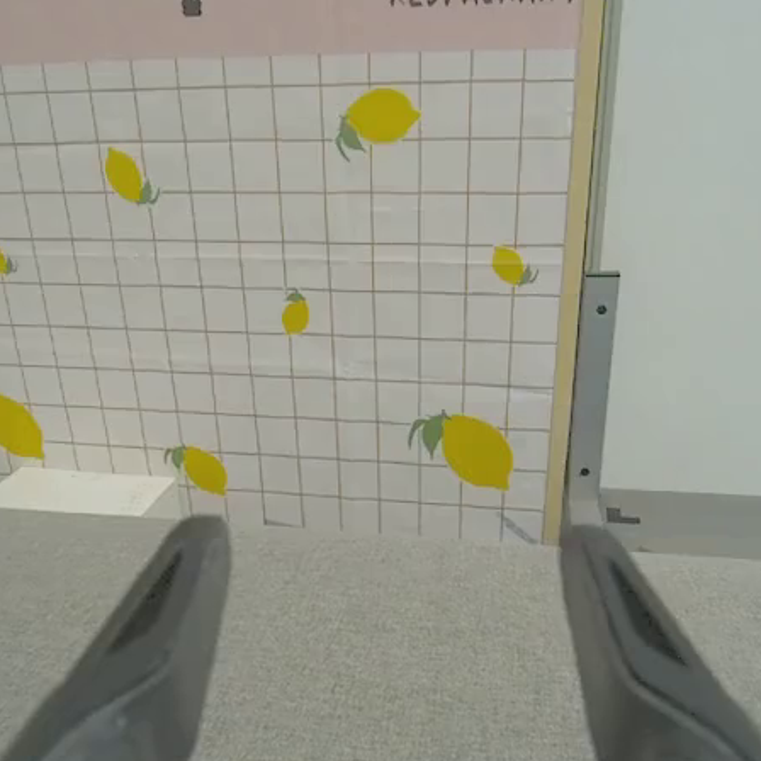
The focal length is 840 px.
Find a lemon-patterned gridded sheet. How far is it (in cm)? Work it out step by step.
Location: (186, 269)
Edges: (61, 63), (61, 466)
Apparent size = 466 - 63 = 403 px
Actual size ~ 47.4 cm
Depth = focal length * actual size / apparent size = 840 * 47.4 / 403 = 98.8 cm
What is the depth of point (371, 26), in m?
0.797
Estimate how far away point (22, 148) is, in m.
0.916
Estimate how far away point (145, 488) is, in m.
1.032
